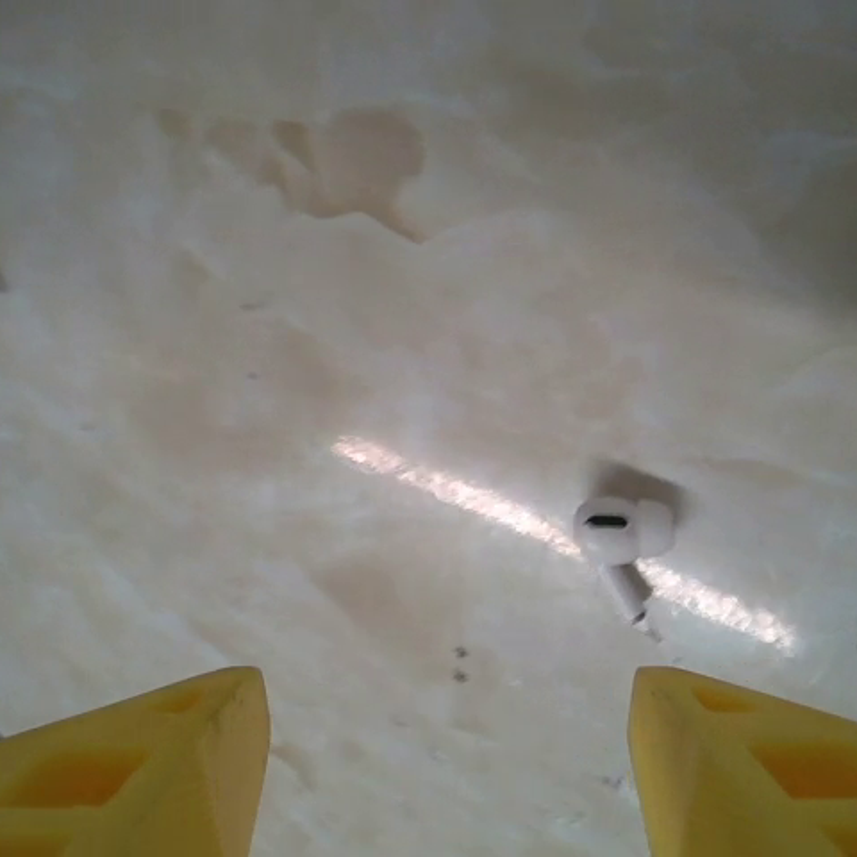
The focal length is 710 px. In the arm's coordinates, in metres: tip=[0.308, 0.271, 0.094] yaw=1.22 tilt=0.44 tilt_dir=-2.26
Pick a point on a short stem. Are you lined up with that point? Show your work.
Short stem: pixel (629, 591)
Spot straight below the gripper: (581, 499)
Error right in the picture ≈ 0.012 m
Error up in the picture ≈ -0.024 m
Picture right, in the arm's axes = (cos(yaw), sin(yaw)) = (cos(1.22), sin(1.22)) = (0.344, 0.939)
Picture up, in the arm's axes = (-sin(yaw), cos(yaw)) = (-0.939, 0.344)
Move = error right * picture right + error up * picture up = 0.012 * (0.344, 0.939) + (-0.024) * (-0.939, 0.344) = (0.027, 0.003) m
Target = tip + move = (0.308, 0.271) + (0.027, 0.003) = (0.335, 0.274) m
Distance to move = sqrt(0.027^2 + 0.003^2) = 0.027 m
Lined up (within 0.02 m)? 0.027 >= 0.02, so no
